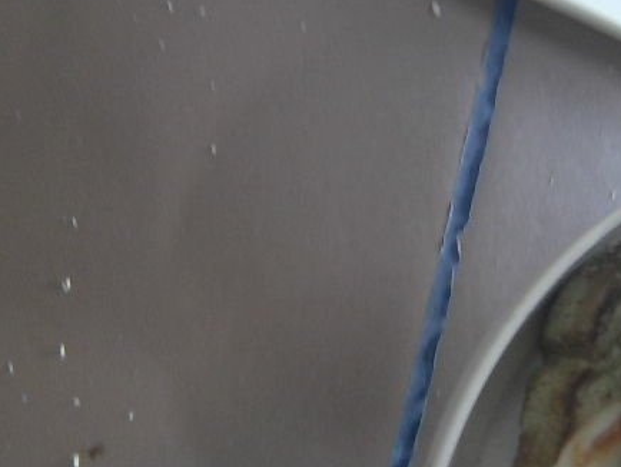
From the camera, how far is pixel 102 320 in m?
0.21

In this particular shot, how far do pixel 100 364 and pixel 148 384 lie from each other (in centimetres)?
1.6

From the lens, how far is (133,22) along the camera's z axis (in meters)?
0.21

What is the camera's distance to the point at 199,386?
226 millimetres

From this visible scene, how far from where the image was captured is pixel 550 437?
0.15 m

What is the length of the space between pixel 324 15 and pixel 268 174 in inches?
2.29

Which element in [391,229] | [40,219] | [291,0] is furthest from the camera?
[391,229]

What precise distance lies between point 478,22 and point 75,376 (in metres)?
0.19

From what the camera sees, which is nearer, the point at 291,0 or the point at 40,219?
the point at 40,219

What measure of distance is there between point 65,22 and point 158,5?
2.8 cm

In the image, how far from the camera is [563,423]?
14.9 centimetres

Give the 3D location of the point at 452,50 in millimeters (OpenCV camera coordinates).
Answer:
(54, -70, 251)

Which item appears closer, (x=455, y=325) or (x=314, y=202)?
(x=314, y=202)

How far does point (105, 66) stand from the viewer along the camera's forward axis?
20.9 centimetres

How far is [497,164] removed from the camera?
10.36 inches

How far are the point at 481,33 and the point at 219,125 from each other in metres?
0.11

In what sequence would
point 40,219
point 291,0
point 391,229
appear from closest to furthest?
point 40,219, point 291,0, point 391,229

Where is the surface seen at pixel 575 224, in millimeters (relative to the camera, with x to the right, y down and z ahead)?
(115, -4, 280)

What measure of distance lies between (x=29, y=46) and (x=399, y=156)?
0.13m

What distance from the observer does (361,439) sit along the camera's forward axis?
250 millimetres

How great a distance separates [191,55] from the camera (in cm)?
21.7

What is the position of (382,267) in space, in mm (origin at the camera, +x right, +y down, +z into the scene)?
(27, 13, 248)
